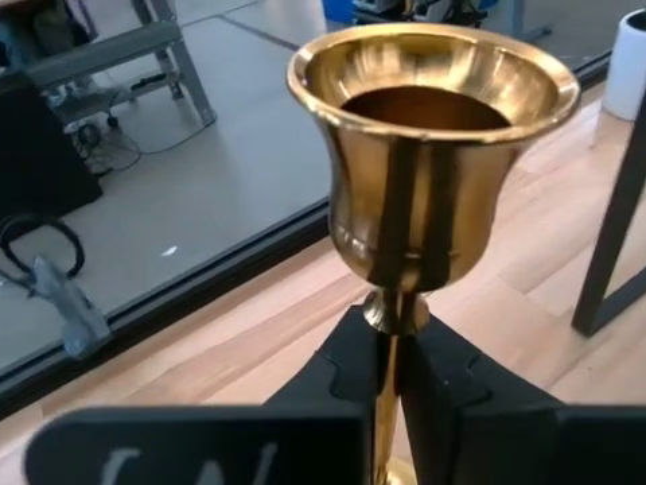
which farther the point at (303, 179) vs the point at (364, 187): the point at (303, 179)
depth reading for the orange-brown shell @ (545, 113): orange-brown shell not found
camera depth of the gold candle stick holder @ (432, 148): 0.2 ft
